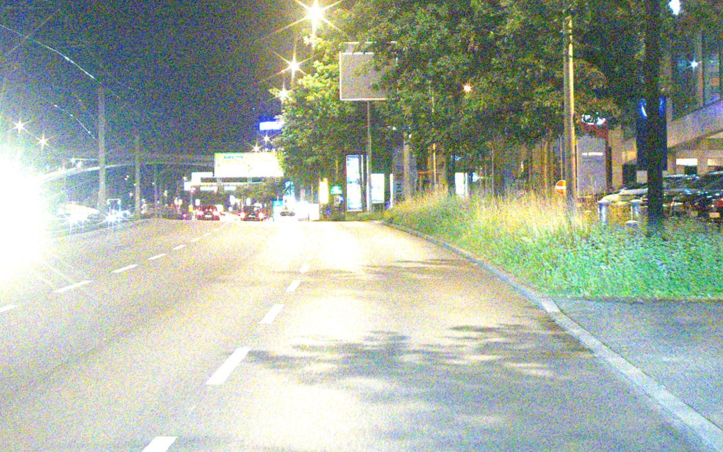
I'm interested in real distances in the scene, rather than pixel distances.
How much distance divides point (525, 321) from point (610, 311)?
41.9 inches

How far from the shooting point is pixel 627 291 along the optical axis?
866 inches

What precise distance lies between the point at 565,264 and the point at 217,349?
1054cm

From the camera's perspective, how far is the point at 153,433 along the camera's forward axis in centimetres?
1147

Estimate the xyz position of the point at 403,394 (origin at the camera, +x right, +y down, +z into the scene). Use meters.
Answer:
(0.30, 1.22, 13.56)

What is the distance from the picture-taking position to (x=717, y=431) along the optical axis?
11.2 meters

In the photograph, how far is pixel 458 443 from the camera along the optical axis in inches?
431

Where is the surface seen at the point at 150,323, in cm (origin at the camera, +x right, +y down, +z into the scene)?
(-224, 103, 1992)

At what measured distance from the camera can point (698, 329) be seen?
17.9 m

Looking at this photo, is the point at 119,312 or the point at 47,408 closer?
the point at 47,408

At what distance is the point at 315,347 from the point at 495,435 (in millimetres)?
6175

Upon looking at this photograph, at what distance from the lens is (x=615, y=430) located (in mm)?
11507

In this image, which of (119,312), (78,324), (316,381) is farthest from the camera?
(119,312)

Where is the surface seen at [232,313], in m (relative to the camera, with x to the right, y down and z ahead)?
(-1.51, 1.00, 21.72)

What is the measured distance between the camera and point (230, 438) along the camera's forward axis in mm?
11231

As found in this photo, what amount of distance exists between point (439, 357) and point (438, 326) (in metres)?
3.37

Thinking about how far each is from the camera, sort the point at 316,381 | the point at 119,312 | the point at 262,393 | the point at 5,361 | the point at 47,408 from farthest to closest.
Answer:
the point at 119,312
the point at 5,361
the point at 316,381
the point at 262,393
the point at 47,408

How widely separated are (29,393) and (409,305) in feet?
32.3

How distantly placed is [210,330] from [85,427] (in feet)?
24.4

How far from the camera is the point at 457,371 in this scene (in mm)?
15105

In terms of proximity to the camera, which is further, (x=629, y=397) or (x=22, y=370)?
(x=22, y=370)

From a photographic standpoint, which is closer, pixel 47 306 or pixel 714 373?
pixel 714 373

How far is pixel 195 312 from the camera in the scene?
21.8 m
